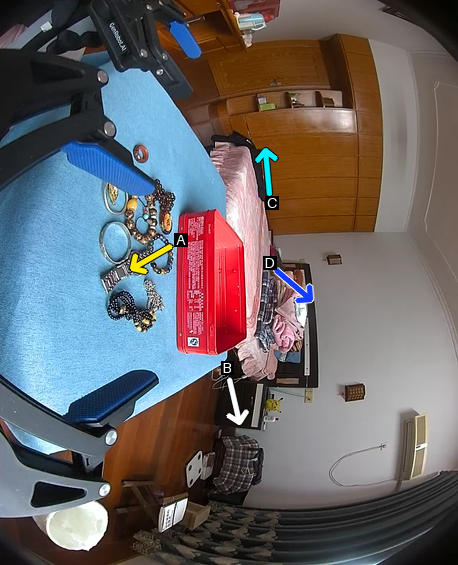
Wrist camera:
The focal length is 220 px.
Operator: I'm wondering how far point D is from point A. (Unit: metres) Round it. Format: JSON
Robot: {"value_m": 3.0}
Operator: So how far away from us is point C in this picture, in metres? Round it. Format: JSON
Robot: {"value_m": 2.8}
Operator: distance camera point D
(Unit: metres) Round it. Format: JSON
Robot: {"value_m": 2.9}
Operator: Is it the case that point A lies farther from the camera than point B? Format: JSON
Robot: {"value": false}
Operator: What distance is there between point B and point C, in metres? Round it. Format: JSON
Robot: {"value_m": 3.5}
